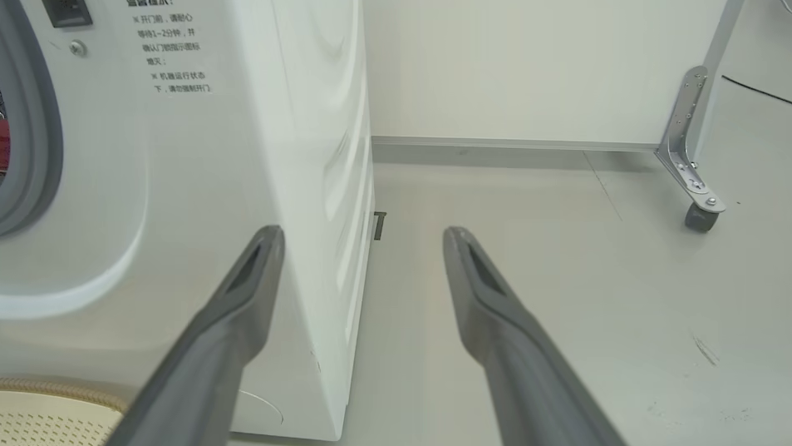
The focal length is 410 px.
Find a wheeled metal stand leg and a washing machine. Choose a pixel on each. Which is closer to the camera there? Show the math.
Wheeled metal stand leg: at (670, 152), depth ≈ 73.3 cm
Washing machine: at (94, 56), depth ≈ 20.5 cm
Compare the depths: 20.5 < 73.3
Closer: washing machine
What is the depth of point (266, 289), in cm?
9.0
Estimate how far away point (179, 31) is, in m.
0.177
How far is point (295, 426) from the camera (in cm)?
40.0
